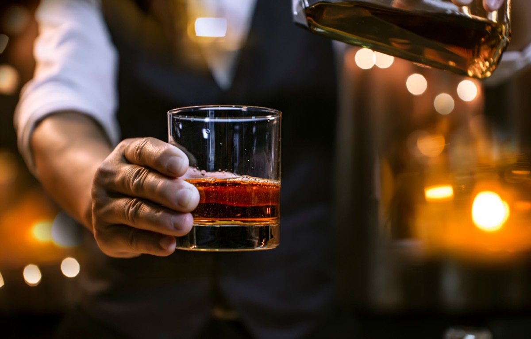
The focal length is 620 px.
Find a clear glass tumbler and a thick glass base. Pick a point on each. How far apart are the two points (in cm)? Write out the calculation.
Clear glass tumbler: at (230, 175), depth ≈ 43.5 cm
Thick glass base: at (230, 237), depth ≈ 43.0 cm
Offset in the image plane ≈ 4.4 cm
Depth offset = 43.5 − 43.0 = 0.5 cm
Straight-line distance = √(offset in the image plane² + depth offset²) = √(4.4² + 0.5²) = 4.4 cm
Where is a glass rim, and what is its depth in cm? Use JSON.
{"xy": [225, 108], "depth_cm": 43.3}
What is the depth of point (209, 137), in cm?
43.1
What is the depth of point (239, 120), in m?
0.435
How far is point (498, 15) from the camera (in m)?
0.456
